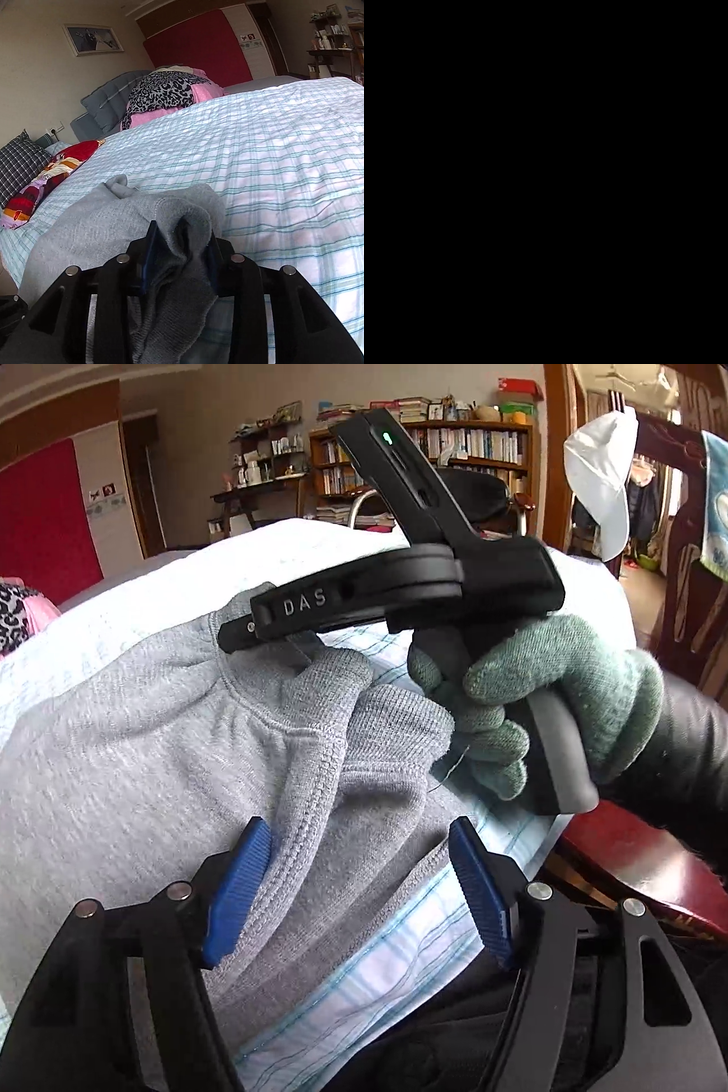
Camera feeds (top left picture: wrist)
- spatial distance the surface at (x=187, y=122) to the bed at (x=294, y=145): 41.3 centimetres
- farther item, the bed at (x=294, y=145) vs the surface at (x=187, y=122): the surface at (x=187, y=122)
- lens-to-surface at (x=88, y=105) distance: 125.8 centimetres
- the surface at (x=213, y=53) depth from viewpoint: 261.8 centimetres
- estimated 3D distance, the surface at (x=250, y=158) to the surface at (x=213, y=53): 342.4 centimetres
